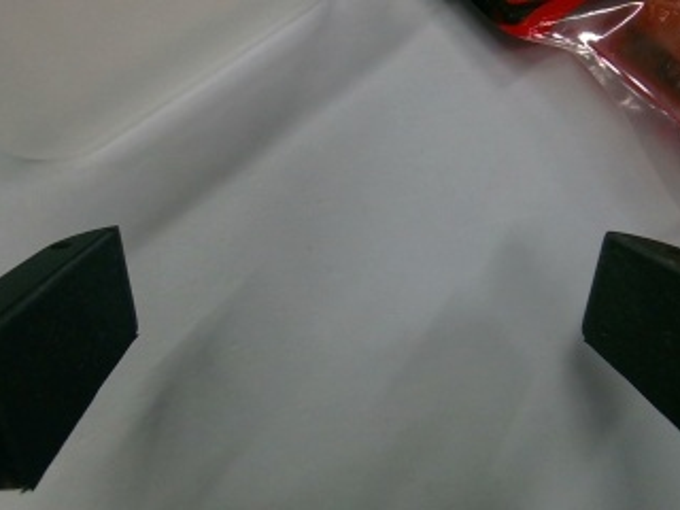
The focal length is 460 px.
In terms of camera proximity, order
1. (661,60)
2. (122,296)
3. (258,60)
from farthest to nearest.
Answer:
(258,60)
(661,60)
(122,296)

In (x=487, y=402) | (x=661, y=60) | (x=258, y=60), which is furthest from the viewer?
(x=258, y=60)

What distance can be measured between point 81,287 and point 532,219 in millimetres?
109

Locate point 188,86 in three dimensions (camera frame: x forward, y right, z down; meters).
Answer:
(0.148, -0.050, -0.055)

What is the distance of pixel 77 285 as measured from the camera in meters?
0.07

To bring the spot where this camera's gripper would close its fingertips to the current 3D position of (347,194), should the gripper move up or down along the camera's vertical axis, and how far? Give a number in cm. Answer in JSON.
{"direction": "up", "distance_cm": 2.4}

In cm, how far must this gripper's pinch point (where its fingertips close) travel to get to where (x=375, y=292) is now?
0.6

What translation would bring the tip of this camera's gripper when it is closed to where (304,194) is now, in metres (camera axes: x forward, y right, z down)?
(0.018, -0.017, -0.024)

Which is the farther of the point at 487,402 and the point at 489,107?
the point at 489,107

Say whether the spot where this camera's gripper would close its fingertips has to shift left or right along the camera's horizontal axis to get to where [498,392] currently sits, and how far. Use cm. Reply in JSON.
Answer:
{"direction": "right", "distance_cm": 2.9}

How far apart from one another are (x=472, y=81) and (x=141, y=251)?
0.11 m

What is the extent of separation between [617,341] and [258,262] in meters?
0.08

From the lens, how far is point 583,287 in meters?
0.12

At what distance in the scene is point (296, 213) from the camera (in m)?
0.13

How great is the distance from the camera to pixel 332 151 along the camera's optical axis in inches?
5.38

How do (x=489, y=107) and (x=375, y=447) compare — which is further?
(x=489, y=107)

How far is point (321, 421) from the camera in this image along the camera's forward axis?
104mm

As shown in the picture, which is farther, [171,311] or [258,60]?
[258,60]

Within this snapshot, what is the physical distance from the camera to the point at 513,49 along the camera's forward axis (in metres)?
0.15

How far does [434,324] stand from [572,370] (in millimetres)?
33

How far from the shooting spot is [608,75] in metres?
0.14

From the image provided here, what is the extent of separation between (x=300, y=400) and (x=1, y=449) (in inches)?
2.39

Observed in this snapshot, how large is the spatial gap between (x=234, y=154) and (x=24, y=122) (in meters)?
0.06

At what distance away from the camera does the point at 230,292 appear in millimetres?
118

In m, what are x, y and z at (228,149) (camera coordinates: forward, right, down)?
(0.138, -0.034, -0.032)

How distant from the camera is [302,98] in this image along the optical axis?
14.6cm

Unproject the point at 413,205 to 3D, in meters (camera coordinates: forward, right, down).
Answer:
(0.129, 0.020, -0.014)
